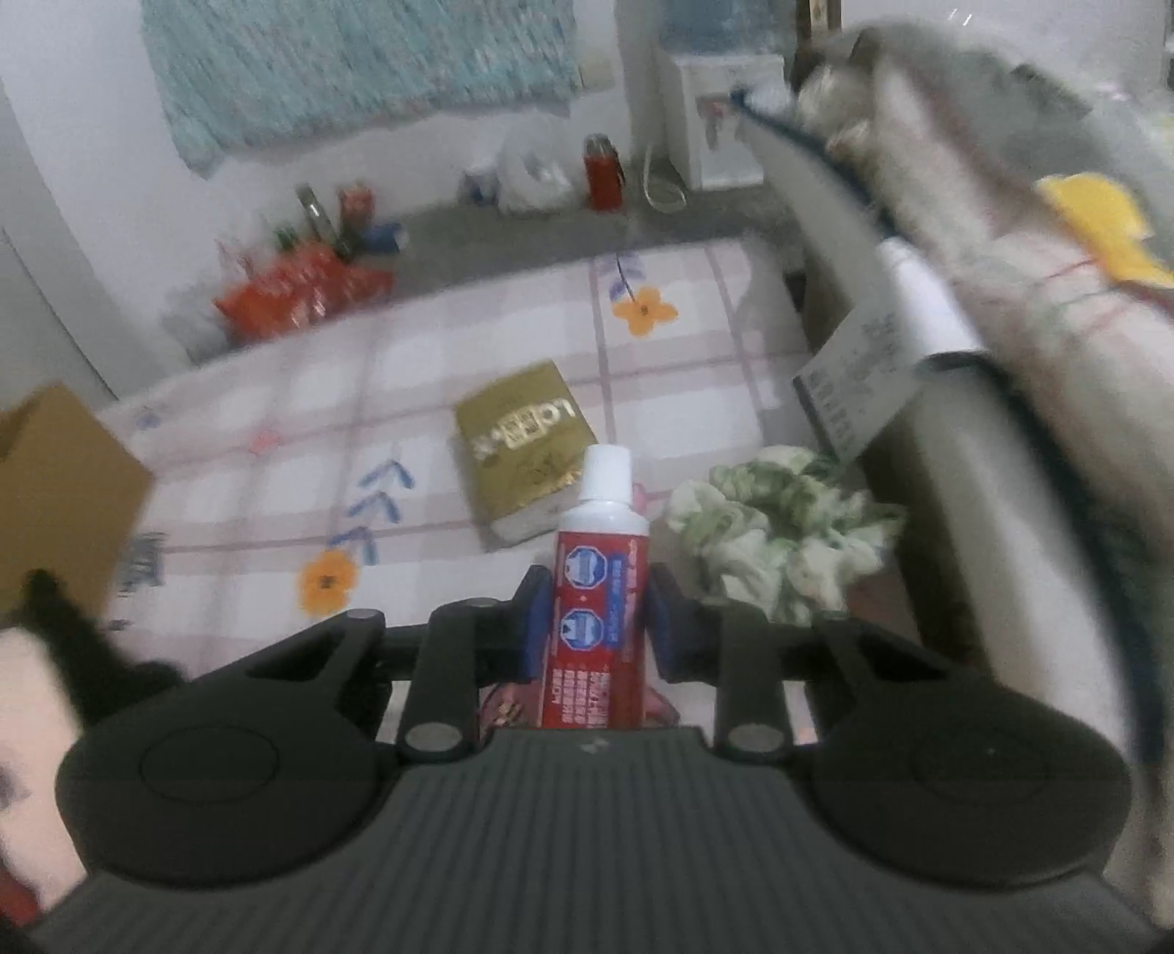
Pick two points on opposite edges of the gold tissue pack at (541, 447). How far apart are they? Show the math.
Physical size ≈ 5.0 cm
Edge pixels: (474, 475), (590, 428)
Apparent size = √((590 - 474)² + (475 - 428)²) = 125 px
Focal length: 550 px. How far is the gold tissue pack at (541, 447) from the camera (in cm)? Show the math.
Depth = focal length · physical size / apparent size = 550 · 5.0 / 125 = 22.0 cm
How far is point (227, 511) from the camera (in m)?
0.258
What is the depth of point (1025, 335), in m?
0.109
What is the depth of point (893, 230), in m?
0.164
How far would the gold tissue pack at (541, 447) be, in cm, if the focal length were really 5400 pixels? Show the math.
Depth = focal length · physical size / apparent size = 5400 · 5.0 / 125 = 216.0 cm
